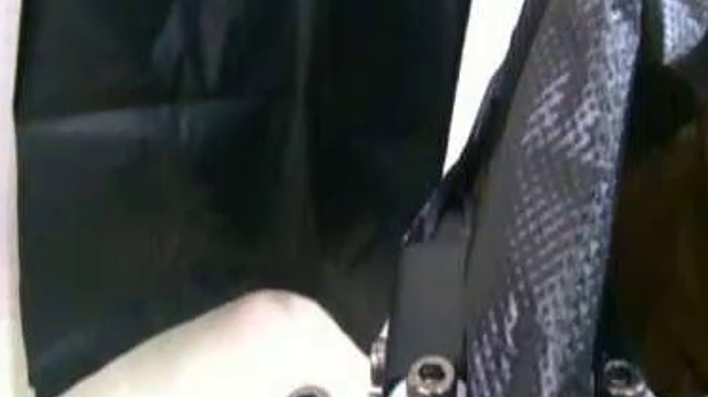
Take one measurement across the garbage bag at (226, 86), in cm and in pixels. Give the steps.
Physical size ≈ 22.2 cm
Endpoints: (18, 86), (454, 86)
Size in pixels = 454 - 18 = 436 px
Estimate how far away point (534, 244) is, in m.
0.09
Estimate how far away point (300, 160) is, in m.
0.44
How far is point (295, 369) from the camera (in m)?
0.51
